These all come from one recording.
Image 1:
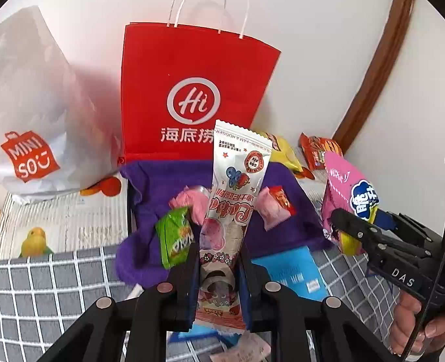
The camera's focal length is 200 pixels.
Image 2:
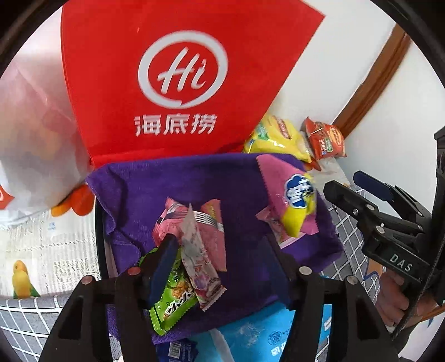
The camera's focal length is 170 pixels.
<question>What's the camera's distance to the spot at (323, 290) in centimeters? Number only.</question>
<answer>5.7</answer>
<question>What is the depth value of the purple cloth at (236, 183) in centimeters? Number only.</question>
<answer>26.5</answer>
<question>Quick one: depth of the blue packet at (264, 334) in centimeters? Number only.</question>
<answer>11.7</answer>
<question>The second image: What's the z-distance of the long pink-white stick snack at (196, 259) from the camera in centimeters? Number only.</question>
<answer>13.7</answer>
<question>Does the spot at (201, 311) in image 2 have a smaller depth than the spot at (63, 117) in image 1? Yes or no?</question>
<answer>yes</answer>
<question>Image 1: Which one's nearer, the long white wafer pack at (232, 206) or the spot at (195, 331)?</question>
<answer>long white wafer pack at (232, 206)</answer>
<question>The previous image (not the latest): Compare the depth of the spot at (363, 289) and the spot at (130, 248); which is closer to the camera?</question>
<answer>spot at (130, 248)</answer>
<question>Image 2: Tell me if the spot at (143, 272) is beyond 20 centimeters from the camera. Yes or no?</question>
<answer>no</answer>
